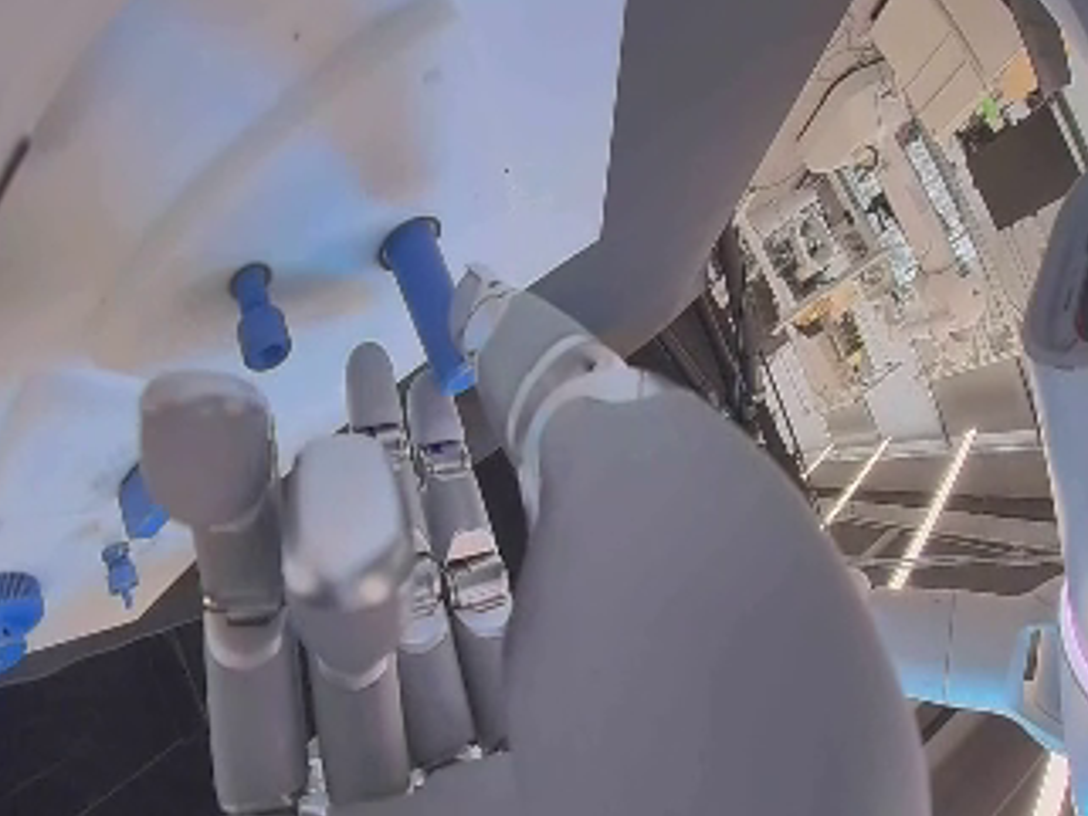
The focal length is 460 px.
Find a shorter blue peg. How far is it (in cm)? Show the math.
Position in the image: (259, 306)
Opposite edges: (242, 270), (272, 367)
Size in the image = √((272 - 242)² + (367 - 270)²) = 102 px
True size ≈ 2.3 cm
Depth = focal length × true size / size in the image = 460 × 2.3 / 102 = 10.4 cm
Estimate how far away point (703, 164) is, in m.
0.239
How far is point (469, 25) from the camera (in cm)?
8.7
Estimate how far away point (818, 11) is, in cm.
15.2
